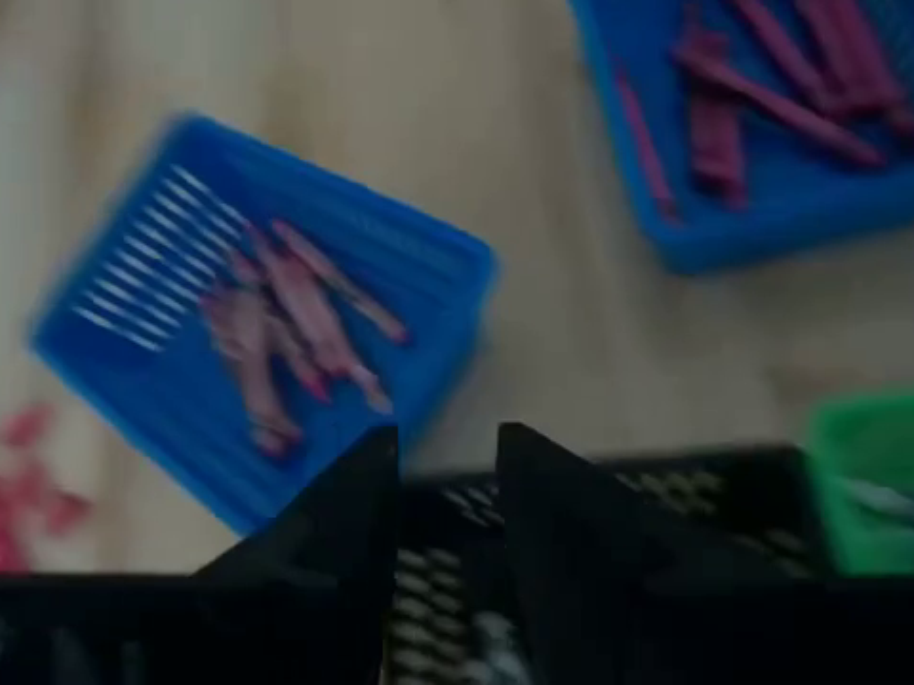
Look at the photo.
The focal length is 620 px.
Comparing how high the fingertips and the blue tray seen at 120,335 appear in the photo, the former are lower.
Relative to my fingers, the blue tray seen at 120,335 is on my left.
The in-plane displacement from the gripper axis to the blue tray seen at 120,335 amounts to 131 millimeters to the left and 30 millimeters down.
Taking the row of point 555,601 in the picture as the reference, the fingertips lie above it.
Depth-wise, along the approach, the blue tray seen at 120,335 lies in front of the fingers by 153 millimeters.
